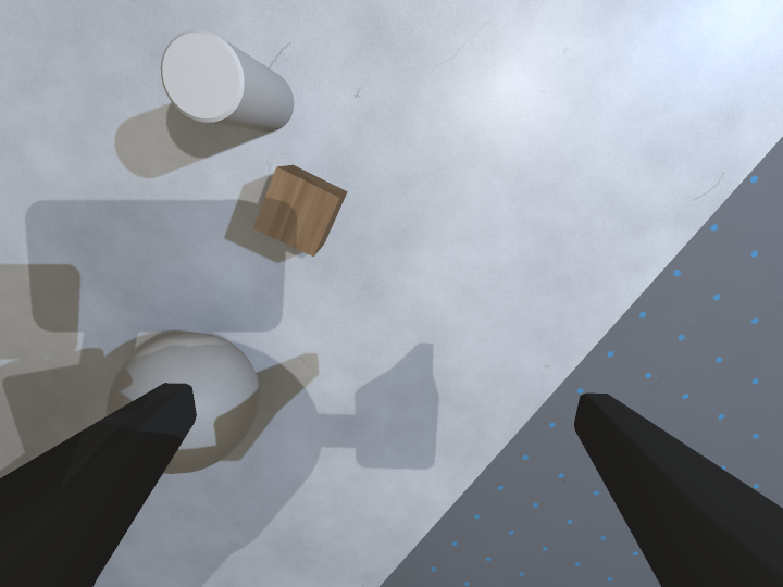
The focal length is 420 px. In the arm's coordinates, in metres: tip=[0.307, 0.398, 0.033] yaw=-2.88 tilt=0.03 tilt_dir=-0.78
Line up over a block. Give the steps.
Block: at (299, 209)
Going straight down, the gripper lands at: (393, 278)
Offset right in the picture ≈ -0.041 m
Offset up in the picture ≈ 0.038 m
Picture right, in the arm's axes = (cos(yaw), sin(yaw)) = (cos(-2.88), sin(-2.88)) = (-0.966, -0.259)
Picture up, in the arm's axes = (-sin(yaw), cos(yaw)) = (0.259, -0.966)
Move = offset right × picture right + offset up × picture up = -0.041 × (-0.966, -0.259) + 0.038 × (0.259, -0.966) = (0.049, -0.026) m
Goal = tip + move = (0.307, 0.398) + (0.049, -0.026) = (0.356, 0.372) m
Distance to move = √(0.049² + (-0.026)²) = 0.055 m
Lined up before the move (within 0.02 m)? 0.055 ≥ 0.02, so no
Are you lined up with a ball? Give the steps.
Ball: at (213, 389)
Going straight down, the gripper lands at: (393, 278)
Offset right in the picture ≈ -0.077 m
Offset up in the picture ≈ -0.039 m
Picture right, in the arm's axes = (cos(yaw), sin(yaw)) = (cos(-2.88), sin(-2.88)) = (-0.966, -0.259)
Picture up, in the arm's axes = (-sin(yaw), cos(yaw)) = (0.259, -0.966)
Move = offset right × picture right + offset up × picture up = -0.077 × (-0.966, -0.259) + (-0.039) × (0.259, -0.966) = (0.064, 0.058) m
Goal = tip + move = (0.307, 0.398) + (0.064, 0.058) = (0.371, 0.456) m
Distance to move = √(0.064² + 0.058²) = 0.086 m
Lined up (within 0.02 m)? 0.086 ≥ 0.02, so no
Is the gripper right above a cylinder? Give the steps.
Cylinder: at (223, 84)
Going straight down, the gripper lands at: (393, 278)
Offset right in the picture ≈ -0.054 m
Offset up in the picture ≈ 0.081 m
Picture right, in the arm's axes = (cos(yaw), sin(yaw)) = (cos(-2.88), sin(-2.88)) = (-0.966, -0.259)
Picture up, in the arm's axes = (-sin(yaw), cos(yaw)) = (0.259, -0.966)
Move = offset right × picture right + offset up × picture up = -0.054 × (-0.966, -0.259) + 0.081 × (0.259, -0.966) = (0.073, -0.064) m
Goal = tip + move = (0.307, 0.398) + (0.073, -0.064) = (0.380, 0.334) m
Distance to move = √(0.073² + (-0.064)²) = 0.097 m
Lined up (within 0.02 m)? 0.097 ≥ 0.02, so no
